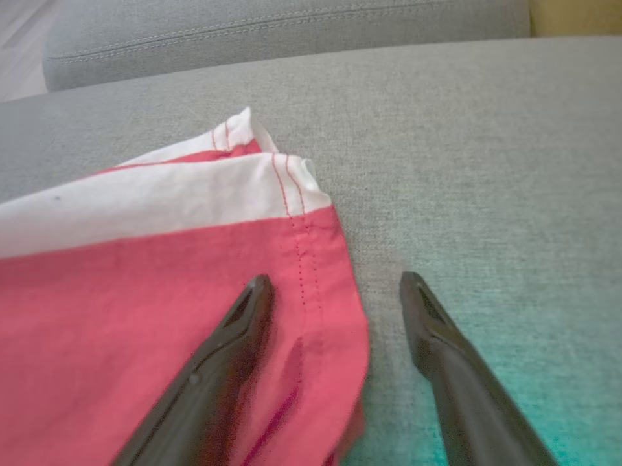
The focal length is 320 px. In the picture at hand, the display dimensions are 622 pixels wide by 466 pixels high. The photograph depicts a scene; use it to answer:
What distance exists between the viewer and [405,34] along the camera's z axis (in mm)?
306

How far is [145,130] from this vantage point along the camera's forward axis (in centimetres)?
18.2

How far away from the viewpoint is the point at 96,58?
0.36 meters

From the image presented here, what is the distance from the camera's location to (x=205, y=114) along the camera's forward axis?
7.19 inches

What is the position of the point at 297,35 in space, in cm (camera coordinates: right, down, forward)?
(-1.3, -18.8, 31.9)

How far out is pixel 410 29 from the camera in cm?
30.4

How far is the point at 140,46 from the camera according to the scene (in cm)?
35.1

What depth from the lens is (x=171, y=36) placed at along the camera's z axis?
34.2 centimetres

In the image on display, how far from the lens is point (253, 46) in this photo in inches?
12.98

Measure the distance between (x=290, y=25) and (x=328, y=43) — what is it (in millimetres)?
39

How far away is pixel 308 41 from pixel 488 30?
0.17 meters

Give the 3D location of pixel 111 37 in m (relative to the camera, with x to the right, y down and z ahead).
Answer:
(-0.213, -0.209, 0.362)

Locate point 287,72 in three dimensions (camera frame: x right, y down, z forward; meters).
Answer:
(-0.013, -0.090, 0.189)

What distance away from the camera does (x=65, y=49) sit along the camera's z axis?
36.7 cm
